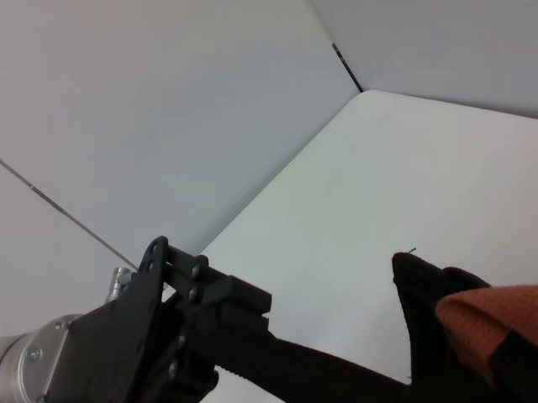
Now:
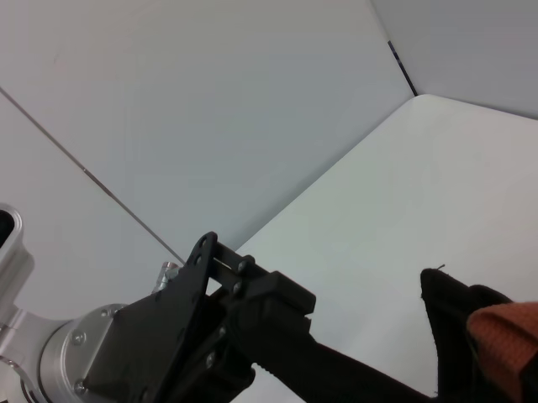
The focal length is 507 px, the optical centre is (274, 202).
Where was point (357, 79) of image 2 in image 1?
[304, 79]
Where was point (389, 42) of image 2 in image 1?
[333, 44]
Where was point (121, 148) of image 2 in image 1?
[68, 161]
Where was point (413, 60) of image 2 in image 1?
[355, 57]
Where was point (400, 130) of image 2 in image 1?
[349, 126]
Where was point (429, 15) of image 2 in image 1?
[367, 12]
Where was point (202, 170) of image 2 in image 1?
[154, 179]
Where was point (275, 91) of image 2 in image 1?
[223, 95]
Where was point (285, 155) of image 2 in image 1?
[238, 158]
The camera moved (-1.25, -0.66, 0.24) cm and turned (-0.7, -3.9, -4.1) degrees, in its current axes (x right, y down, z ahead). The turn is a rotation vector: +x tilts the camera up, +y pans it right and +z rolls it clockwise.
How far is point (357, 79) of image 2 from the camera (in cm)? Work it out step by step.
Match in image 1: (304, 79)
Lens distortion: small
Corrected for the turn = (304, 79) rotated by (0.7, 3.9, 4.1) degrees = (348, 75)
Shift in x = 348 - 357 = -9 px, too small to triangulate
Estimated depth ≈ 69.3 cm
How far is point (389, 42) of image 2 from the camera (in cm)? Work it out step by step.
Match in image 1: (333, 44)
Lens distortion: small
Corrected for the turn = (333, 44) rotated by (0.7, 3.9, 4.1) degrees = (380, 41)
Shift in x = 380 - 389 = -9 px, too small to triangulate
Estimated depth ≈ 68.8 cm
